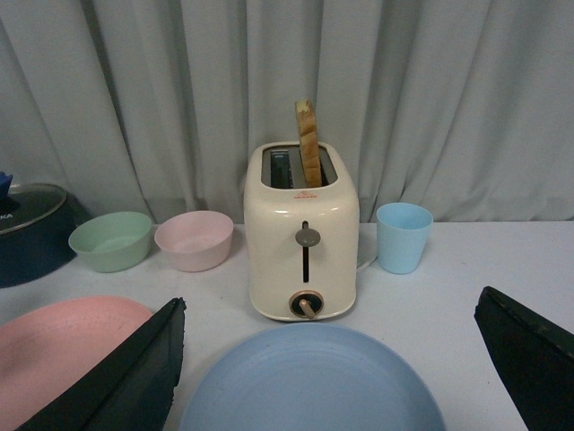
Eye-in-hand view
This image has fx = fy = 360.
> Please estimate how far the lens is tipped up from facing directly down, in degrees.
60
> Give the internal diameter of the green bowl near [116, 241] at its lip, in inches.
4.1
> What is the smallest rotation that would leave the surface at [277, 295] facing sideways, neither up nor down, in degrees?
2
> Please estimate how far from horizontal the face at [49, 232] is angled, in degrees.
90
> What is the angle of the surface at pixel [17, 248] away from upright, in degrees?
3
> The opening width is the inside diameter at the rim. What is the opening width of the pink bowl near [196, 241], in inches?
4.2
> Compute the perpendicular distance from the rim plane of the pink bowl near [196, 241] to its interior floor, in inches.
1.6
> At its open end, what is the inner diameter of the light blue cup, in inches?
2.5
